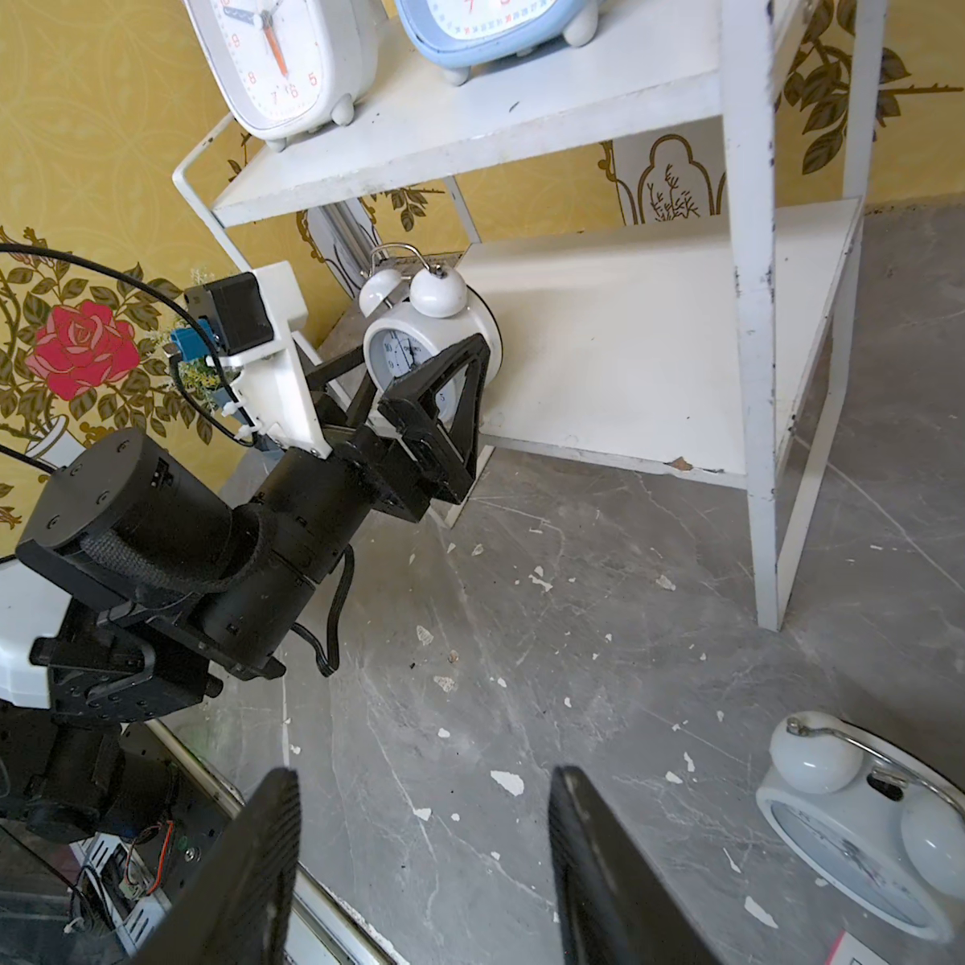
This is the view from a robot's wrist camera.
Question: Which half of the photo would a careless crop have to discard to lose the round white twin-bell alarm clock near (870, 815), left or right?
Answer: Right.

Question: In the camera's image, would moving the light blue clock near (462, 34) straight to the right head it toward the round white twin-bell alarm clock near (870, 815)?
Answer: Yes.

Question: With a dark bar growing down from the image's top, would the light blue clock near (462, 34) stay uncovered longer than the round white twin-bell alarm clock near (870, 815)?
Answer: No.

